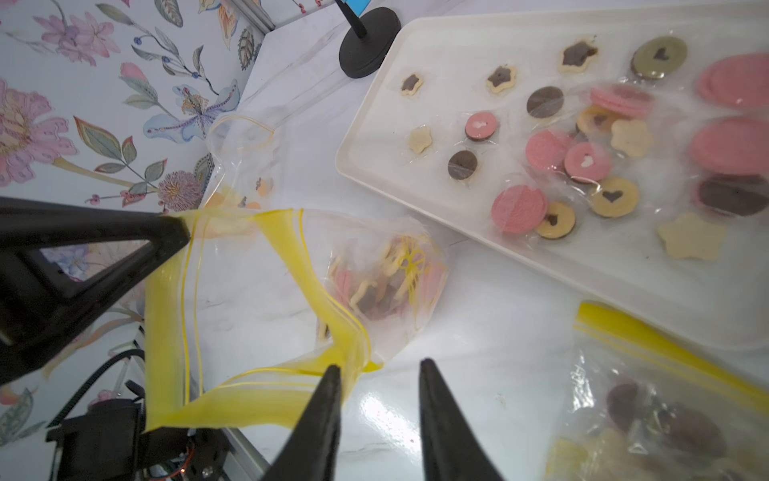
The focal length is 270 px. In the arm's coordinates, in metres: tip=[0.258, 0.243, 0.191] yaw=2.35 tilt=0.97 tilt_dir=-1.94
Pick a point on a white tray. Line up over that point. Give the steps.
White tray: at (639, 273)
Where the gripper would land: (481, 365)
Error right in the image ≈ 0.118 m
Error up in the image ≈ 0.059 m
Image right, in the arm's axes = (cos(yaw), sin(yaw)) = (cos(2.35), sin(2.35)) = (-0.703, 0.711)
Image up, in the arm's axes = (-sin(yaw), cos(yaw)) = (-0.711, -0.703)
Move = error right * image right + error up * image up = 0.118 * (-0.703, 0.711) + 0.059 * (-0.711, -0.703) = (-0.125, 0.042) m
Target = tip + move = (0.258, 0.243) + (-0.125, 0.042) = (0.133, 0.285) m
Length of the move = sqrt((-0.125)^2 + 0.042^2) = 0.132 m
Lined up to begin with (within 0.02 m)? 0.132 >= 0.02, so no
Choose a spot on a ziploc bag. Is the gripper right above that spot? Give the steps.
Ziploc bag: at (262, 308)
Where the gripper would land: (481, 365)
Error right in the image ≈ -0.307 m
Error up in the image ≈ 0.065 m
Image right, in the arm's axes = (cos(yaw), sin(yaw)) = (cos(2.35), sin(2.35)) = (-0.703, 0.711)
Image up, in the arm's axes = (-sin(yaw), cos(yaw)) = (-0.711, -0.703)
Move = error right * image right + error up * image up = -0.307 * (-0.703, 0.711) + 0.065 * (-0.711, -0.703) = (0.170, -0.264) m
Target = tip + move = (0.258, 0.243) + (0.170, -0.264) = (0.428, -0.021) m
Length of the move = sqrt(0.170^2 + (-0.264)^2) = 0.314 m
Lined up (within 0.02 m)? 0.314 >= 0.02, so no
